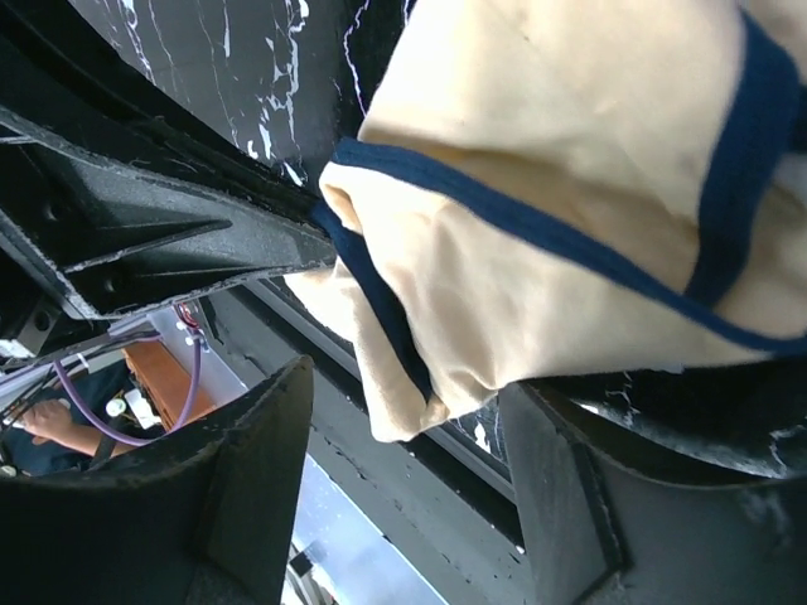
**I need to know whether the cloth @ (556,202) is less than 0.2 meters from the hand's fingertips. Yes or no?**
Yes

